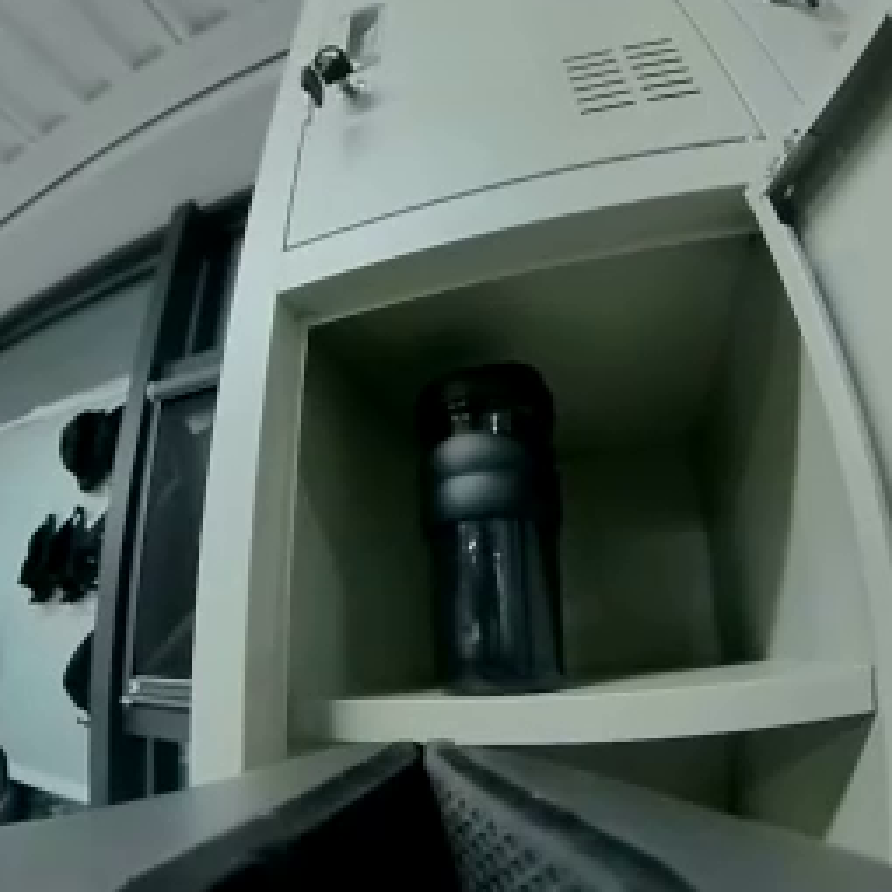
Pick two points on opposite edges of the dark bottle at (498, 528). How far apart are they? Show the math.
Physical size ≈ 7.5 cm
Endpoints: (430, 534), (559, 523)
Size in pixels = √((559 − 430)² + (534 − 523)²) = 129 px
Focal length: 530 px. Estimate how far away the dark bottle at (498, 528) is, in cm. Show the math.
Distance from the camera = focal length × physical size / size in pixels = 530 × 7.5 / 129 = 30.8 cm
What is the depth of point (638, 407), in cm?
46.9
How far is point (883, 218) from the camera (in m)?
0.14
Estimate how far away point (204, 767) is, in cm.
20.7
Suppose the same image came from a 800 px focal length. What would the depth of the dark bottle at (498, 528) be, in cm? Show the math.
Distance from the camera = focal length × physical size / size in pixels = 800 × 7.5 / 129 = 46.5 cm
